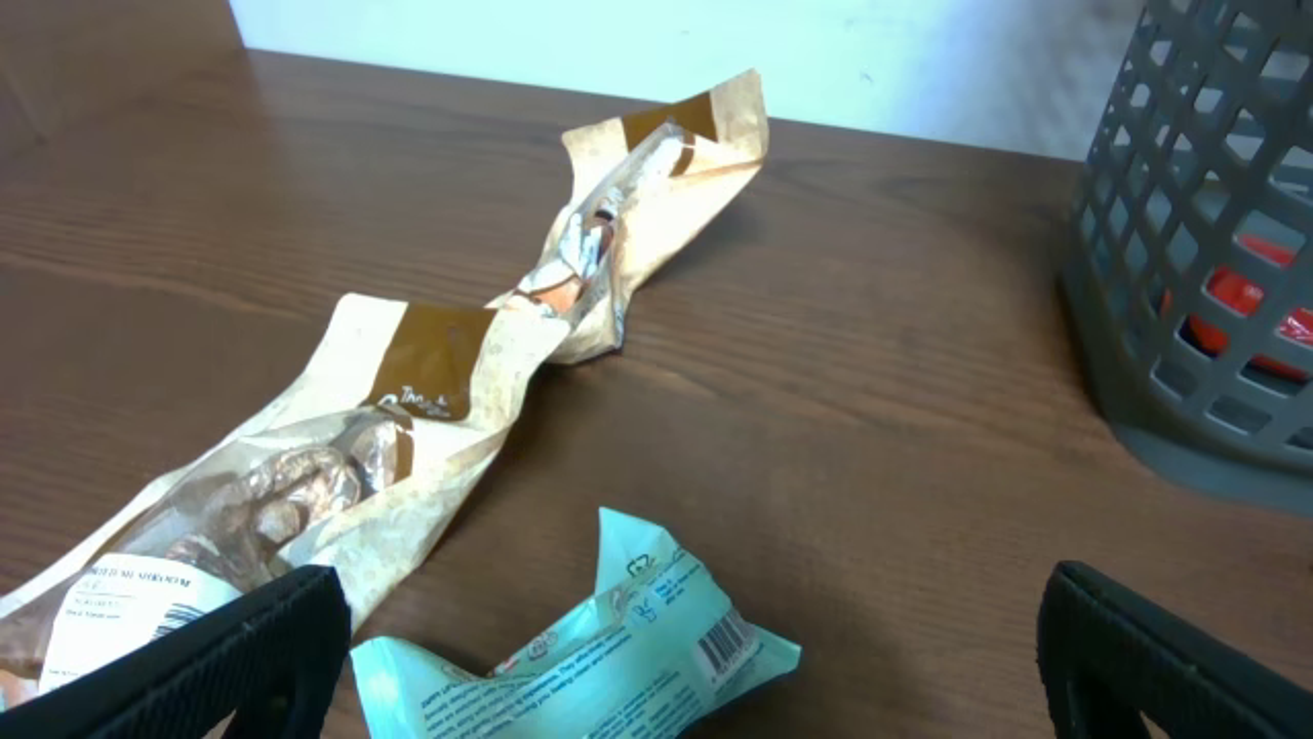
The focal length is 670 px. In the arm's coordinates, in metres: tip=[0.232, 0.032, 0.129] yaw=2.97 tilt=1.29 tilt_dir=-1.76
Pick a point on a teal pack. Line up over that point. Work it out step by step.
Teal pack: at (649, 655)
Where the gripper would land: below the picture
Error right in the picture ~ 0.004 m
Error up in the picture ~ 0.037 m
Picture right, in the arm's axes = (cos(yaw), sin(yaw)) = (cos(2.97), sin(2.97)) = (-0.985, 0.171)
Picture up, in the arm's axes = (-sin(yaw), cos(yaw)) = (-0.171, -0.985)
Move = error right * picture right + error up * picture up = 0.004 * (-0.985, 0.171) + 0.037 * (-0.171, -0.985) = (-0.010, -0.036) m
New position = tip + move = (0.232, 0.032) + (-0.010, -0.036) = (0.222, -0.004) m
Distance to move = sqrt((-0.010)**2 + (-0.036)**2) = 0.037 m
Already lined up (within 0.02 m)? 0.037 >= 0.02, so no
